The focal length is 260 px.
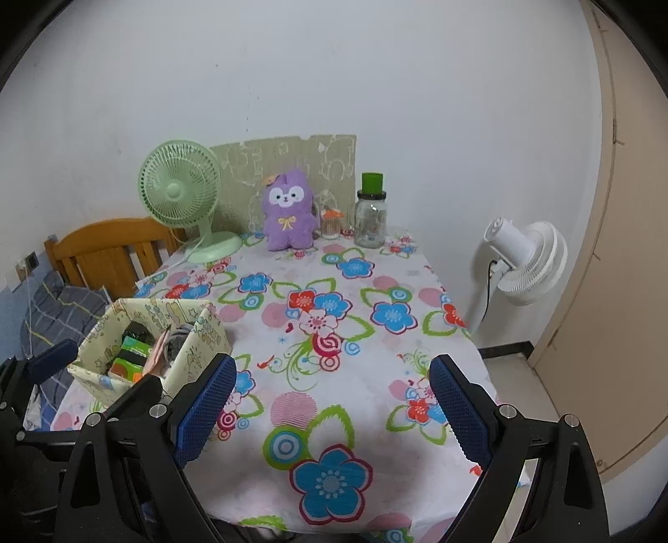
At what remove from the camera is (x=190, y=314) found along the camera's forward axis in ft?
1.02

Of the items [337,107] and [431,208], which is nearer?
[337,107]

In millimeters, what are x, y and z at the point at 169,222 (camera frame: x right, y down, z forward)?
(-391, -154, 516)

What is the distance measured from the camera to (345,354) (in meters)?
0.36

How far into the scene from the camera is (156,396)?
0.358 feet

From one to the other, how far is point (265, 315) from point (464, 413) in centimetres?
39.5

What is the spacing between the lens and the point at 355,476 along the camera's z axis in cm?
21.3

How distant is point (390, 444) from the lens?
0.24 meters

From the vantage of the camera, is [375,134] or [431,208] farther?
[431,208]

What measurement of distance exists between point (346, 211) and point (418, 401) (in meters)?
0.58

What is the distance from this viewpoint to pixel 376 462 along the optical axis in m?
0.23

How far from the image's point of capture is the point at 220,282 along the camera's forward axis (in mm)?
528

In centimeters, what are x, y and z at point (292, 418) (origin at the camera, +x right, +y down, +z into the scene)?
(-4.8, 15.7, 27.5)

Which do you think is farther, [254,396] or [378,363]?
[378,363]

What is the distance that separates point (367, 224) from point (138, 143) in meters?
0.77

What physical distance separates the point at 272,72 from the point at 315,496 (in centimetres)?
85.1

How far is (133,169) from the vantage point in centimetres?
59.8
